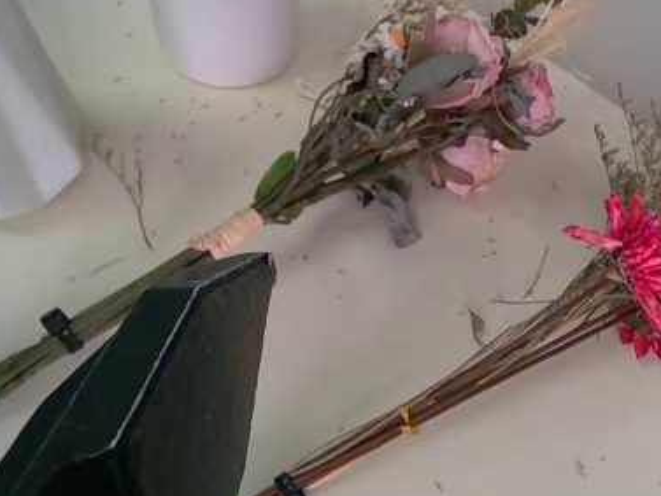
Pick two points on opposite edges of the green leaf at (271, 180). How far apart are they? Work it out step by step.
Actual span ≈ 2.6 cm
Edges: (256, 202), (293, 151)
Apparent span = √((293 - 256)² + (202 - 151)²) = 63 px
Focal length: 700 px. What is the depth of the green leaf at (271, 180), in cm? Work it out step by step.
Depth = focal length × actual span / apparent span = 700 × 2.6 / 63 = 28.9 cm
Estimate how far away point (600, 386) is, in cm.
29.5
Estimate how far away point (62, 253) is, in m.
0.29
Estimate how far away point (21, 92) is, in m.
0.26
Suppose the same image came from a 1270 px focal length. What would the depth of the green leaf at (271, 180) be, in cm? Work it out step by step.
Depth = focal length × actual span / apparent span = 1270 × 2.6 / 63 = 52.4 cm
